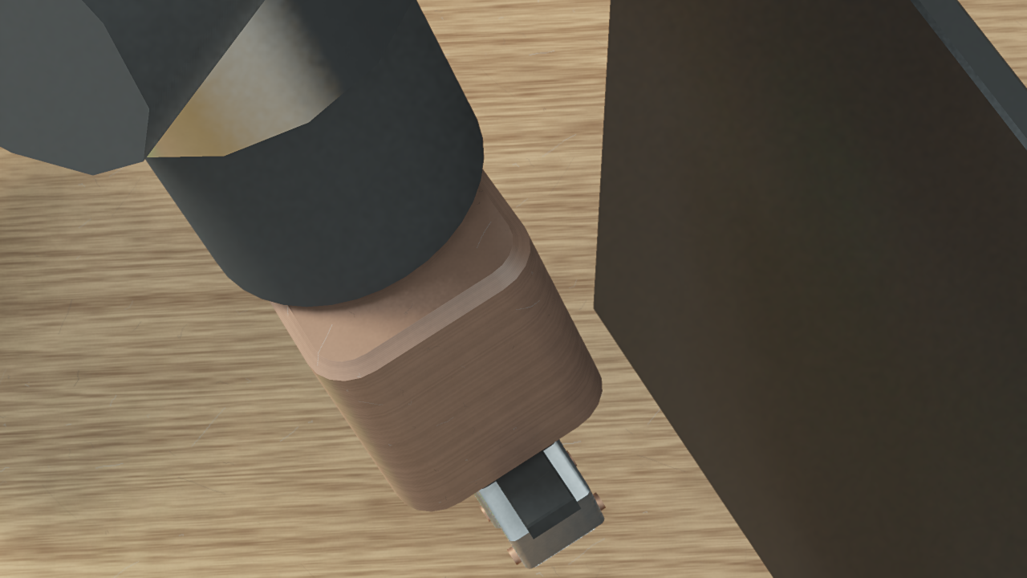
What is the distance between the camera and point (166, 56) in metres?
0.427

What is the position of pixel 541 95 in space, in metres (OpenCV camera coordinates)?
(0.011, -0.078, 1.023)

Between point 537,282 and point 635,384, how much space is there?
0.420m

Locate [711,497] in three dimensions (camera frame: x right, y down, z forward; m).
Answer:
(0.074, 0.078, 0.946)

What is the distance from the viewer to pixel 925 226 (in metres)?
0.543

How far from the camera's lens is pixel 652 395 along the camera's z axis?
2.658 ft

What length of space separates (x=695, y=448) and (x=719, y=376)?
0.214 ft

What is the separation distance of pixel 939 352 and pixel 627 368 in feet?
1.324

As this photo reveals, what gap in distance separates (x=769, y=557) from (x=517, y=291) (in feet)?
0.846

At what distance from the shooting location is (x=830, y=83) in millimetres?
553

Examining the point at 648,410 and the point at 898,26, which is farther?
the point at 648,410

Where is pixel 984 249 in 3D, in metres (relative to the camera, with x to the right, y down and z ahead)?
(0.097, -0.008, 0.521)

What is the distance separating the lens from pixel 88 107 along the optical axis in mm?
443

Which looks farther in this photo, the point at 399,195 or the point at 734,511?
the point at 734,511

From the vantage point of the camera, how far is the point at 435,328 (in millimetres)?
541

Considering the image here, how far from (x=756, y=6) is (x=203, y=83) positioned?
0.149m

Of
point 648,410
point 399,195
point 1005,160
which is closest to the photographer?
point 1005,160

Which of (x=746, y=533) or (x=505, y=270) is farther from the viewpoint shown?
(x=746, y=533)

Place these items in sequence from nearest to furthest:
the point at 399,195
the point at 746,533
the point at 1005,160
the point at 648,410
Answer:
the point at 1005,160 → the point at 399,195 → the point at 746,533 → the point at 648,410

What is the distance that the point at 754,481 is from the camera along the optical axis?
75.2cm

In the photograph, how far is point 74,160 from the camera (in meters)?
0.468

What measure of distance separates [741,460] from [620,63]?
0.140 meters

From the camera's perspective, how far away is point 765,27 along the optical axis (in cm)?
57.2
